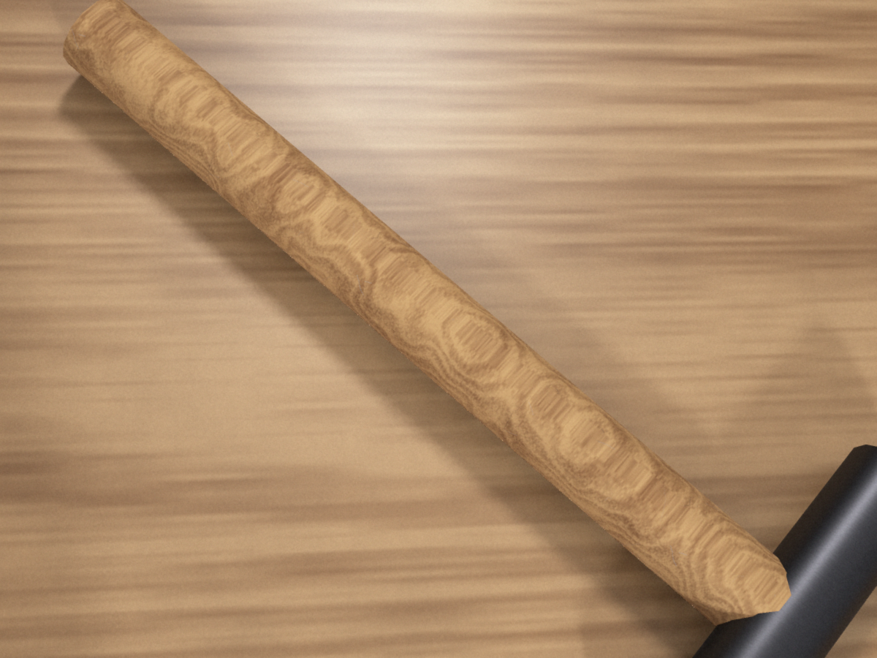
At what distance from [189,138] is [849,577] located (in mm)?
217

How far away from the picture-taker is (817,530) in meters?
0.36

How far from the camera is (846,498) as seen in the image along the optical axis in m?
0.36

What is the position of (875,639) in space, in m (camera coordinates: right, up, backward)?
(0.122, -0.087, -0.376)

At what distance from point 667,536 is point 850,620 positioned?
5.4 centimetres

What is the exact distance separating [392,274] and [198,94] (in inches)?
3.04

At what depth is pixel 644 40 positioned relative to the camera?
17.44 inches

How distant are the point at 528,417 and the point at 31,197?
15.9cm

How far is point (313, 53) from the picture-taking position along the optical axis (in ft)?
1.39

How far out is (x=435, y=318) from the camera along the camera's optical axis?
368mm

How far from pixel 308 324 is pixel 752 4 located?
19.1 cm

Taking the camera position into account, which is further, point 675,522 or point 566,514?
point 566,514

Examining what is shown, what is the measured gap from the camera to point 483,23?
437 millimetres

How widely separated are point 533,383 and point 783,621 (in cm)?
8.9

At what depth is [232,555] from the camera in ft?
1.19

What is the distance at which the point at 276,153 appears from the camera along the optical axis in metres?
0.38

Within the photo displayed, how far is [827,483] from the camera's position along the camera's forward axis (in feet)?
1.24

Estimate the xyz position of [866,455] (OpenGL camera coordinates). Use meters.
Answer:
(0.119, -0.035, -0.374)

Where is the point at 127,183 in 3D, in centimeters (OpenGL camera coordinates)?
(-9.2, 4.3, -39.9)
